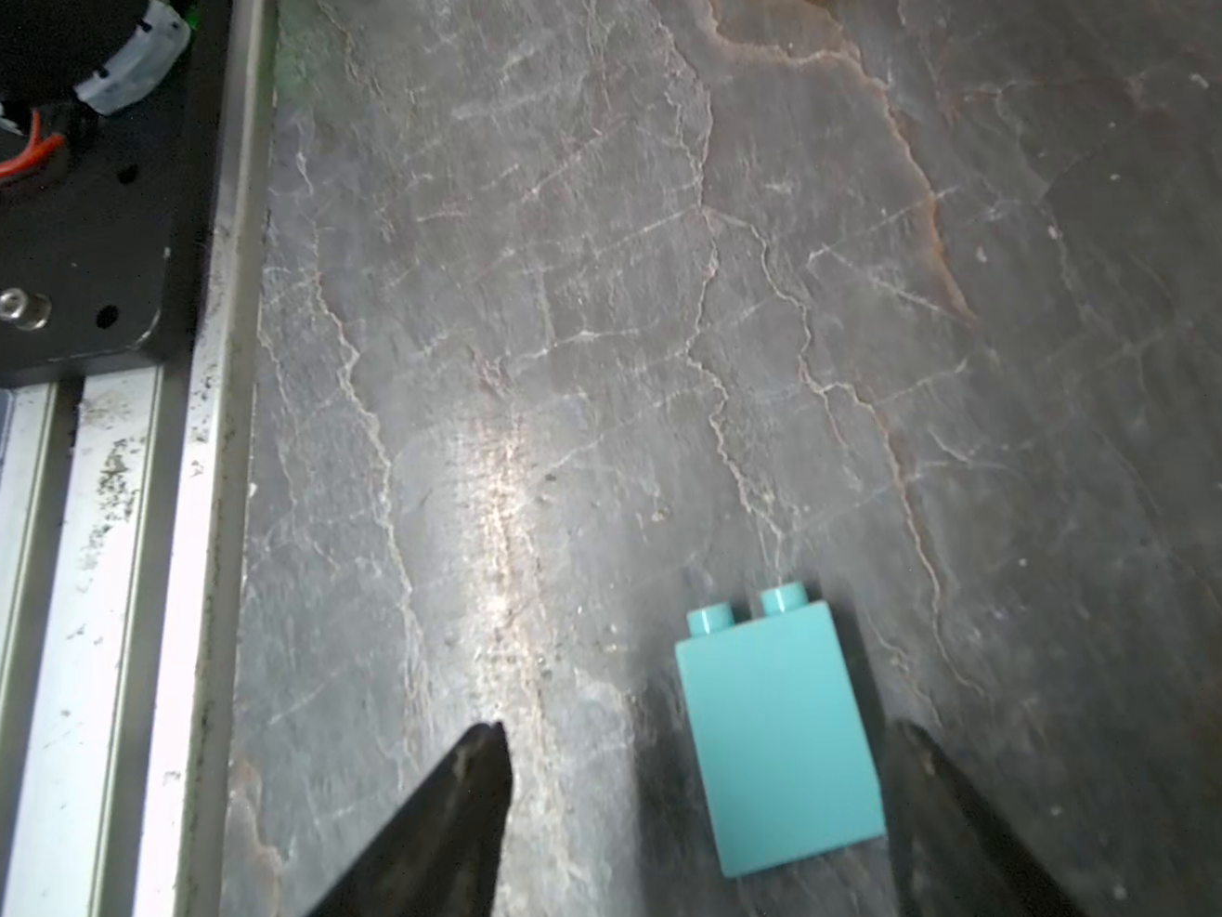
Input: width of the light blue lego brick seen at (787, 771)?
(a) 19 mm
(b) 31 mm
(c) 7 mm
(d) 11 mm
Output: (b) 31 mm
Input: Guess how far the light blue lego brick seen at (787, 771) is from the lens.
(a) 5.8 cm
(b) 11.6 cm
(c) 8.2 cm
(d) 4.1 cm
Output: (b) 11.6 cm
